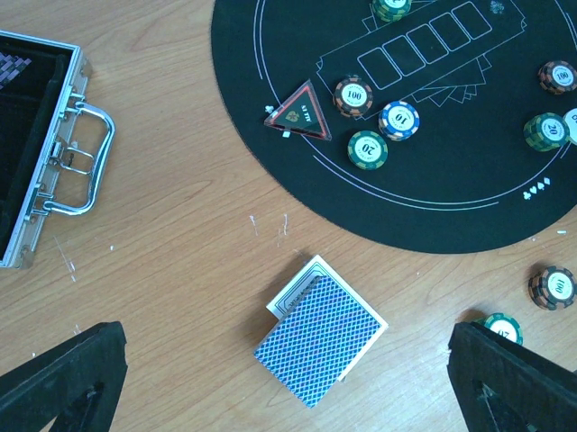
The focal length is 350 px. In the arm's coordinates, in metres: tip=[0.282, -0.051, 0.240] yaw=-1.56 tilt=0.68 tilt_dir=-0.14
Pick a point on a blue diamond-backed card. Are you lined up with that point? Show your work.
Blue diamond-backed card: pixel (331, 328)
Going straight down, the gripper lands at: (256, 316)
Error right in the picture ≈ 0.059 m
Error up in the picture ≈ -0.008 m
Picture right, in the arm's axes = (cos(yaw), sin(yaw)) = (cos(-1.56), sin(-1.56)) = (0.011, -1.000)
Picture up, in the arm's axes = (-sin(yaw), cos(yaw)) = (1.000, 0.011)
Move = error right × picture right + error up × picture up = 0.059 × (0.011, -1.000) + (-0.008) × (1.000, 0.011) = (-0.007, -0.059) m
Goal = tip + move = (0.282, -0.051) + (-0.007, -0.059) = (0.275, -0.110) m
Distance to move = √((-0.007)² + (-0.059)²) = 0.059 m
Lined up (within 0.02 m)? 0.059 ≥ 0.02, so no
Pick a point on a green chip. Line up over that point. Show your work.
Green chip: pixel (367, 148)
Going straight down, the gripper lands at: (256, 316)
Error right in the picture ≈ 0.105 m
Error up in the picture ≈ 0.160 m
Picture right, in the arm's axes = (cos(yaw), sin(yaw)) = (cos(-1.56), sin(-1.56)) = (0.011, -1.000)
Picture up, in the arm's axes = (-sin(yaw), cos(yaw)) = (1.000, 0.011)
Move = error right × picture right + error up × picture up = 0.105 × (0.011, -1.000) + 0.160 × (1.000, 0.011) = (0.161, -0.103) m
Goal = tip + move = (0.282, -0.051) + (0.161, -0.103) = (0.443, -0.154) m
Distance to move = √(0.161² + (-0.103)²) = 0.191 m
Lined up before the move (within 0.02 m)? 0.191 ≥ 0.02, so no
